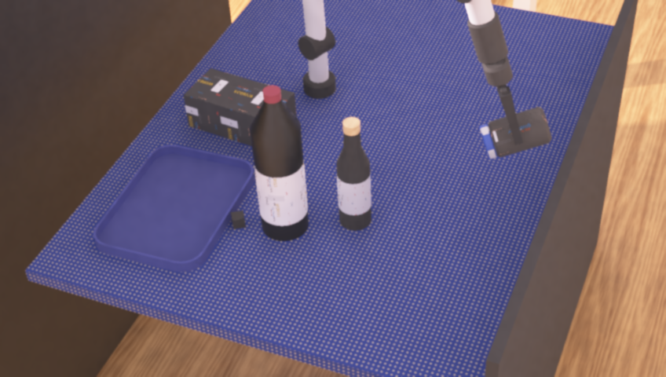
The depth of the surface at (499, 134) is 190 cm.
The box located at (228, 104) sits 216 cm from the camera.
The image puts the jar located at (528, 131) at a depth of 189 cm.
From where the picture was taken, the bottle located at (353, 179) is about 191 cm away.
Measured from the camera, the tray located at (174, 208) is 205 cm away.
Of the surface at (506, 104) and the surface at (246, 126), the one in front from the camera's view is the surface at (506, 104).
